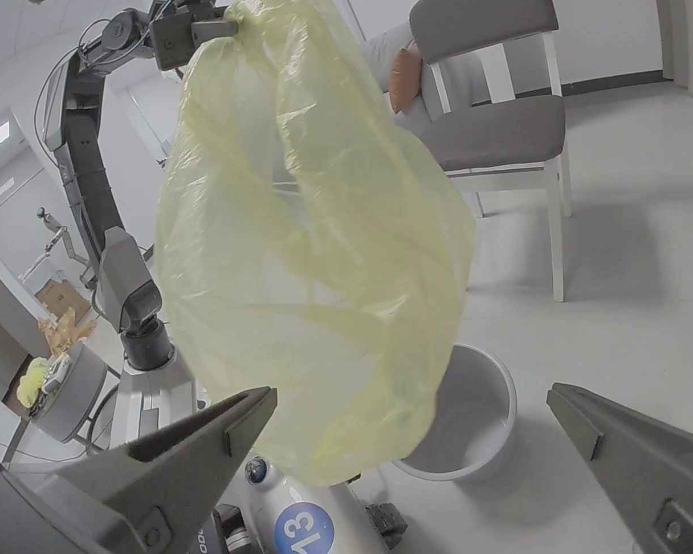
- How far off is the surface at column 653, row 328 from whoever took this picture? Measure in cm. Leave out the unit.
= 44.6
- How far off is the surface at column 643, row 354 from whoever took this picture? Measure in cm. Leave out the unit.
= 43.3
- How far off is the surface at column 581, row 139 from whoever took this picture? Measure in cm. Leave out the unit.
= 104.8
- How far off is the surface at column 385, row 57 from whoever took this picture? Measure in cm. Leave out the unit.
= 156.2
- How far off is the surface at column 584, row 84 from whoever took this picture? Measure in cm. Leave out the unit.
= 134.8
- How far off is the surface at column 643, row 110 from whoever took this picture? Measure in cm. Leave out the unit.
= 92.4
